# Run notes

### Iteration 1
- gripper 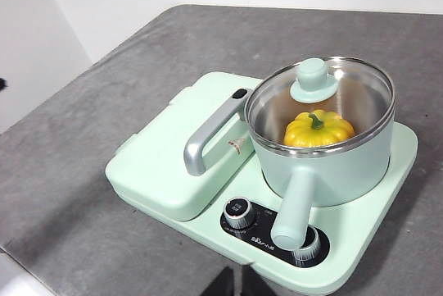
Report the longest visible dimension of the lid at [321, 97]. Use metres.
0.15


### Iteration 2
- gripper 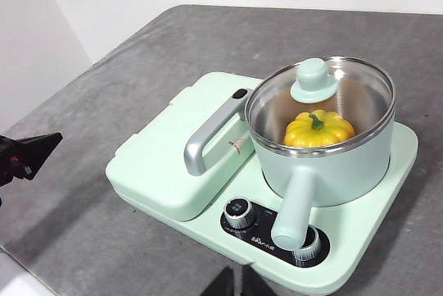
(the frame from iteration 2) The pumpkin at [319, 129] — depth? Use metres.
0.42

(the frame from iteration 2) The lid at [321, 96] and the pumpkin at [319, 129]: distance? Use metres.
0.05

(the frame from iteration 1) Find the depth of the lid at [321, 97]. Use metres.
0.37

